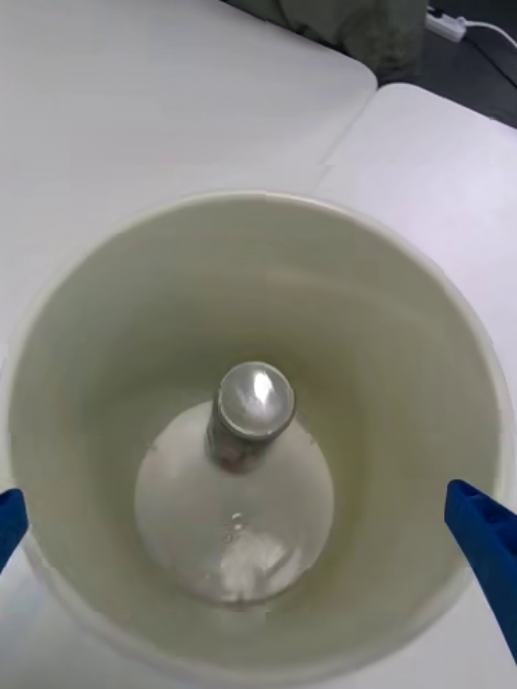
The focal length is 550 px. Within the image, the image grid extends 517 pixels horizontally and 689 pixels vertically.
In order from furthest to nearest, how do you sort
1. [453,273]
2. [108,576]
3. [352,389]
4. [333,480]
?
[453,273] > [333,480] > [352,389] > [108,576]

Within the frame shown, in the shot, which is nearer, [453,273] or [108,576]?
[108,576]

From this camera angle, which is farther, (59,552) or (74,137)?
(74,137)

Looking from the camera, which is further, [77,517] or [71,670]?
[71,670]

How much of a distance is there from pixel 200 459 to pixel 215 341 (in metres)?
0.104

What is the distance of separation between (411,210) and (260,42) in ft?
0.928

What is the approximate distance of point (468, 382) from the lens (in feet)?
0.796

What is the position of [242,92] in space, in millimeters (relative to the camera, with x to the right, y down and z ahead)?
(-18, -280, 609)

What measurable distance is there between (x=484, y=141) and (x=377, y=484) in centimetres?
44.2

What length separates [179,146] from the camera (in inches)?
22.47

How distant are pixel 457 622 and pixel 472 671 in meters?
0.032

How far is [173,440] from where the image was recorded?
0.412 metres

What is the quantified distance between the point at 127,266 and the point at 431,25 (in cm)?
195.3

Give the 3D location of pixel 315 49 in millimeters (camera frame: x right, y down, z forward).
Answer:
(67, -348, 647)

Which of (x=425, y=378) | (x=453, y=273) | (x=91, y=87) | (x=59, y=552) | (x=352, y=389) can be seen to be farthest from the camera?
(x=91, y=87)

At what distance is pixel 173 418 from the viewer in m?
0.417

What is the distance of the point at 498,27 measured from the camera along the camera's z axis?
1.828 m

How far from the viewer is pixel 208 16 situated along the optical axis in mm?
659

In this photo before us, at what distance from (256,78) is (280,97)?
0.038 m

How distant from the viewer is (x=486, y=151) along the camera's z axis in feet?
1.948

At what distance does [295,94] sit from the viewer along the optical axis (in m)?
0.613

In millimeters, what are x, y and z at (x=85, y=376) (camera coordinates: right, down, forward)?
(-89, 17, 280)

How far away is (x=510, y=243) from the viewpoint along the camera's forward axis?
21.42 inches
